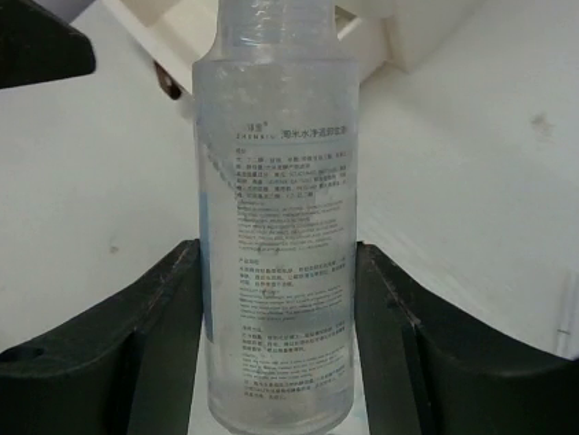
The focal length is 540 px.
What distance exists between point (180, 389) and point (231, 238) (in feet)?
0.110

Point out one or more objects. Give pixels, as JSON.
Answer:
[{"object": "small clear plastic bottle", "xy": [275, 168]}]

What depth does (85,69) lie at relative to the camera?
0.613ft

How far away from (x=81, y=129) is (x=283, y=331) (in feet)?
1.548

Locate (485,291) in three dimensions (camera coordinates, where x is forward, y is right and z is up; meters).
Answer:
(0.361, 0.128, -0.048)

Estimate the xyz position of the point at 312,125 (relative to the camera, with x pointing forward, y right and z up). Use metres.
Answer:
(0.114, 0.005, 0.020)

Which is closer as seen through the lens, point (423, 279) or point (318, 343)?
point (318, 343)

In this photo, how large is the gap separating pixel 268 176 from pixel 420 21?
1.088ft

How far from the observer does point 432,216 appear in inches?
15.36

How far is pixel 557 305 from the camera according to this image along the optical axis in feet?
1.129

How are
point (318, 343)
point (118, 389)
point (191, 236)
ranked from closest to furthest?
point (118, 389)
point (318, 343)
point (191, 236)

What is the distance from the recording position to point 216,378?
0.135 metres

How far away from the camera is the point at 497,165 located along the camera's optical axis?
1.277ft

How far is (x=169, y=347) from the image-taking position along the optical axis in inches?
4.07

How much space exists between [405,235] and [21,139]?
412 millimetres

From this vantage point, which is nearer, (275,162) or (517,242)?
(275,162)

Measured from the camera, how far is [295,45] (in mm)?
113

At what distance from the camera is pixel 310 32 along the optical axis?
11.5 centimetres
